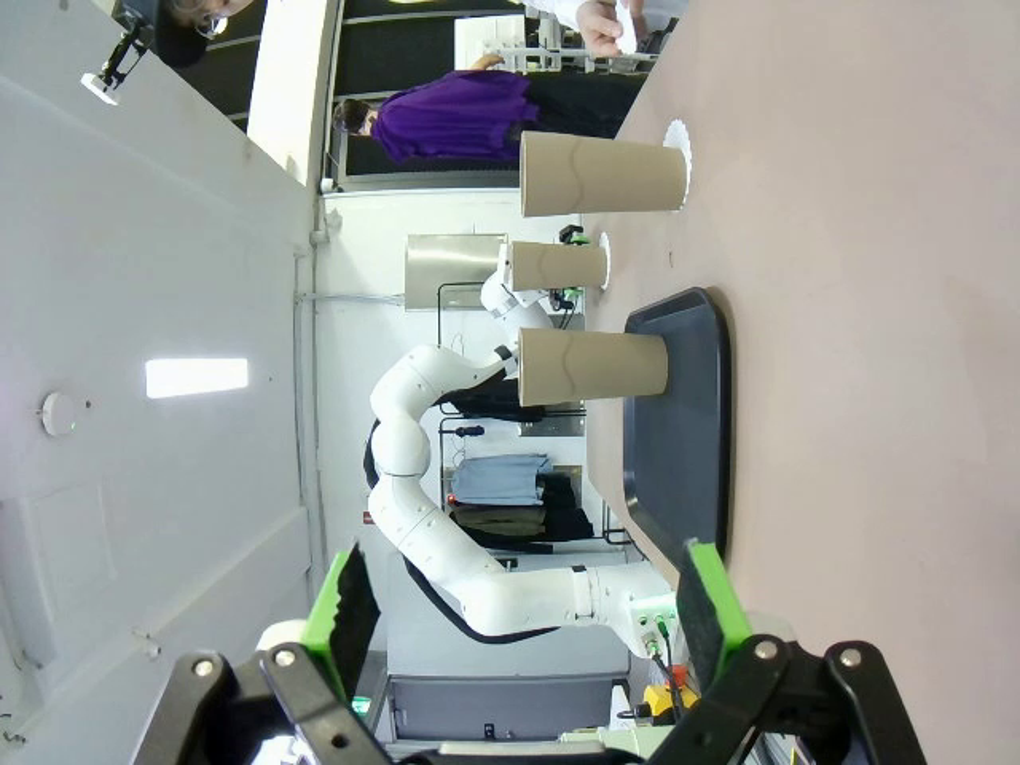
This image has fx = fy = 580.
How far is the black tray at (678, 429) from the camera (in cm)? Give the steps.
Real span ≈ 26.0 cm
Edges: (677, 295), (677, 563)
Span in the image = 563 - 295 = 268 px
Depth = focal length × real span / span in the image = 580 × 26.0 / 268 = 56.3 cm
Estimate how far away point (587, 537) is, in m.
4.016
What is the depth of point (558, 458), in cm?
430.1
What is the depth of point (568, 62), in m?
2.898
